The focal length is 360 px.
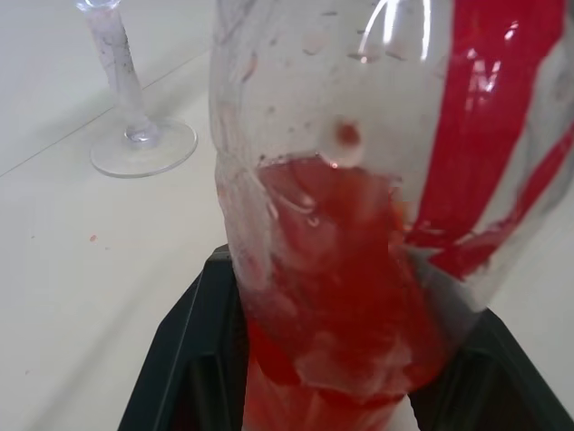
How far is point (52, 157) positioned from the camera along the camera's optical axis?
244mm

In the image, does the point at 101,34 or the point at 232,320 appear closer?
the point at 232,320

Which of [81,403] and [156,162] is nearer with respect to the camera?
[81,403]

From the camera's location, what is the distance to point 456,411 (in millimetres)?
67

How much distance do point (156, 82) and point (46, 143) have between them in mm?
99

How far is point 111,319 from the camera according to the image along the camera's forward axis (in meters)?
0.156

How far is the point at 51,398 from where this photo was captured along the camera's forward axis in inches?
5.27

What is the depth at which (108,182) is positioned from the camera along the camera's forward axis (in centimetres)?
22.6

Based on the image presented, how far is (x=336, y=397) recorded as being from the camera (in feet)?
0.228

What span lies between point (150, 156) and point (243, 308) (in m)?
0.195

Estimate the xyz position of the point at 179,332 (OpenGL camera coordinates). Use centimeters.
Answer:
(-1.9, -2.1, -6.3)

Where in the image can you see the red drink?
(342,280)

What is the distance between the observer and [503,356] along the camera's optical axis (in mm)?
63

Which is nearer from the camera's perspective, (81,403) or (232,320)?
(232,320)

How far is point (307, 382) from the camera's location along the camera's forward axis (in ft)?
0.225

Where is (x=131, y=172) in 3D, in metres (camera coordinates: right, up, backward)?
(-0.099, 0.027, -0.227)

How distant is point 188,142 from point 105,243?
0.092 metres
